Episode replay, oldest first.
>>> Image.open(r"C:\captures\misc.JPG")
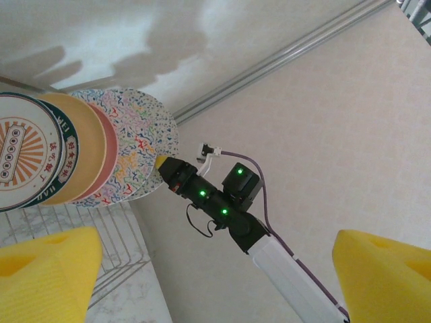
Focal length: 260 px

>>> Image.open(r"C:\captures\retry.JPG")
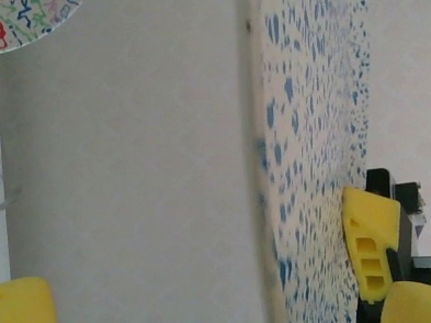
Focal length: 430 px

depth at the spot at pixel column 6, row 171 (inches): 25.5
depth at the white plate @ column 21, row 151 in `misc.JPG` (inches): 15.5
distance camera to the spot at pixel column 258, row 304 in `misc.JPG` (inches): 27.9
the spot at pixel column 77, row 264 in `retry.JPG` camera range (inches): 25.9
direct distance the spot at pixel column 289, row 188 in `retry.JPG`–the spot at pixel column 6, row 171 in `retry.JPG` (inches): 25.1
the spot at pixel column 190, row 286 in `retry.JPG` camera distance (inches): 25.3
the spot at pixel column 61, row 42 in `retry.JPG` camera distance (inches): 25.7
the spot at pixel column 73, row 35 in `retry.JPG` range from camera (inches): 25.6
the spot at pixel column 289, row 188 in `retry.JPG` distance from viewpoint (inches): 4.2
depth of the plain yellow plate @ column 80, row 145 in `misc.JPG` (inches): 17.4
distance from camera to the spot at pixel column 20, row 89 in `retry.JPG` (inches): 26.0
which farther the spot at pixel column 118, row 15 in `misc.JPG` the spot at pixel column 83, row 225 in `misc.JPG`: spot at pixel column 83, row 225 in `misc.JPG`
